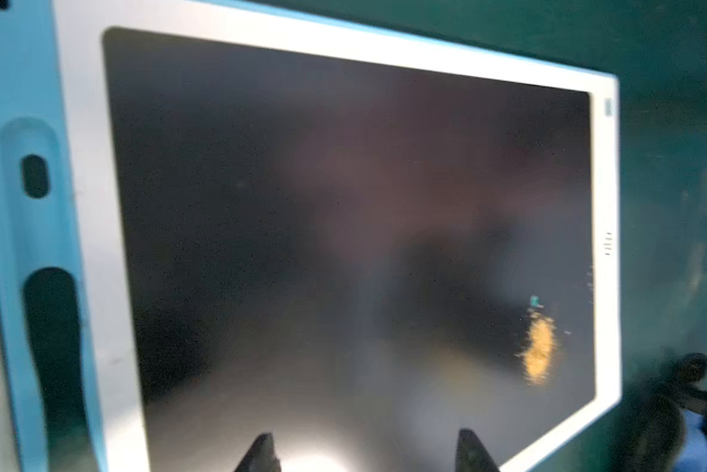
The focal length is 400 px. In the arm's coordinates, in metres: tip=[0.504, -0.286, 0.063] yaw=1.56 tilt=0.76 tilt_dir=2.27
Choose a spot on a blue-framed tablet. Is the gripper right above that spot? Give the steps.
Blue-framed tablet: at (311, 209)
Going straight down, the gripper lands at: (290, 372)
Error right in the image ≈ 0.006 m
Error up in the image ≈ 0.048 m
Image right, in the arm's axes = (cos(yaw), sin(yaw)) = (cos(1.56), sin(1.56)) = (0.011, 1.000)
Image up, in the arm's axes = (-sin(yaw), cos(yaw)) = (-1.000, 0.011)
Move = error right × image right + error up × image up = 0.006 × (0.011, 1.000) + 0.048 × (-1.000, 0.011) = (-0.048, 0.007) m
New position = tip + move = (0.504, -0.286) + (-0.048, 0.007) = (0.456, -0.279) m
Length of the move = √((-0.048)² + 0.007²) = 0.049 m
Lined up (within 0.02 m)? 0.049 ≥ 0.02, so no
